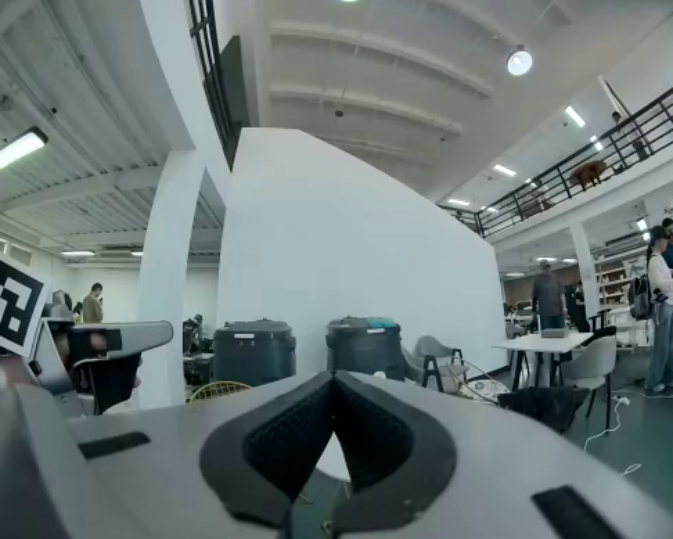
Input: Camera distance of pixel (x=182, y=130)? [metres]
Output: about 1.084 metres
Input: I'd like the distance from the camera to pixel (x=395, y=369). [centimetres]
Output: about 144.6 centimetres
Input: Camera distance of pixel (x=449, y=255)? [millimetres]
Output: about 2735 millimetres
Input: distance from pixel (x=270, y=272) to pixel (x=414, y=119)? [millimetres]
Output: about 5670 millimetres
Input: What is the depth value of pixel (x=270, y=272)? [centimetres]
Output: about 212.4 centimetres
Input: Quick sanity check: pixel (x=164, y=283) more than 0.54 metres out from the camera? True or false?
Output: true
